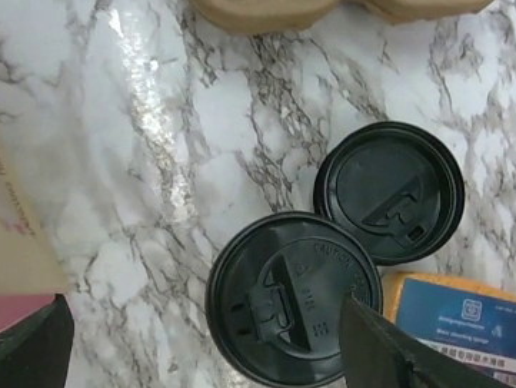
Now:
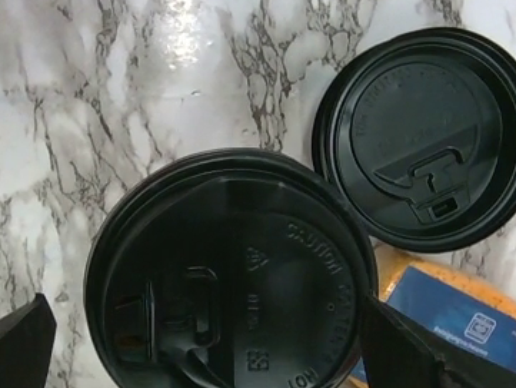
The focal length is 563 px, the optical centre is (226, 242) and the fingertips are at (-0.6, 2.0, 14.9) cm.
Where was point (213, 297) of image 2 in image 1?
[284, 298]
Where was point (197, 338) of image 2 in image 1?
[281, 325]
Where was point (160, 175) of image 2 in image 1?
[232, 241]
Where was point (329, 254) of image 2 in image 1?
[343, 256]
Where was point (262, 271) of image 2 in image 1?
[308, 275]
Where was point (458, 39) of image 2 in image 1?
[387, 127]
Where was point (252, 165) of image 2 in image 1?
[284, 218]
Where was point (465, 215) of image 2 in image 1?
[431, 234]
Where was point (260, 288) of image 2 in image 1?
[310, 286]
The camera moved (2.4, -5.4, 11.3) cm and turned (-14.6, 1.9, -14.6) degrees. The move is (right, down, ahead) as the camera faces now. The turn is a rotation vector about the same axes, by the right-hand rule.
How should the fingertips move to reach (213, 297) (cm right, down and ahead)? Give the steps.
Match in image 1: (284, 298)
Lens distortion: small
Corrected for the turn = (284, 298) rotated by (14.6, -1.9, 14.6) degrees = (268, 166)
Shift in y = 166 - 297 = -131 px
Pixels from centre = 166 - 242 = -76 px
Depth = (focal length * move down - pixels from centre * move ahead) / shift = (563 * (-5.4) - (-76) * 11.3) / (-131) = (-3040.2 - (-858.8)) / (-131) = -2181.4 / (-131) = 16.7 cm
Right of the camera = (x - centre x) * depth / focal length = (213 - 226) * 16.7 / 563 = -0.4 cm
Down from the camera = (y - centre y) * depth / focal length = (297 - 242) * 16.7 / 563 = 1.6 cm
Offset = (right, down, depth) - fingertips = (-0.4, 1.6, 16.7) - (-0.6, 2.0, 14.9) = (0.2, -0.4, 1.8) cm
Between the fingers? maybe
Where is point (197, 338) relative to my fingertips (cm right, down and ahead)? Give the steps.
Match in image 1: (281, 325)
Lens distortion: small
Corrected for the turn = (281, 325) rotated by (14.6, -1.9, 14.6) degrees = (258, 191)
Shift in y = 191 - 338 = -147 px
Pixels from centre = 191 - 242 = -51 px
Depth = (focal length * move down - pixels from centre * move ahead) / shift = (563 * (-5.4) - (-51) * 11.3) / (-147) = (-3040.2 - (-576.3)) / (-147) = -2463.9 / (-147) = 16.8 cm
Right of the camera = (x - centre x) * depth / focal length = (197 - 226) * 16.8 / 563 = -0.9 cm
Down from the camera = (y - centre y) * depth / focal length = (338 - 242) * 16.8 / 563 = 2.9 cm
Offset = (right, down, depth) - fingertips = (-0.9, 2.9, 16.8) - (-0.6, 2.0, 14.9) = (-0.3, 0.9, 1.9) cm
Between the fingers? no
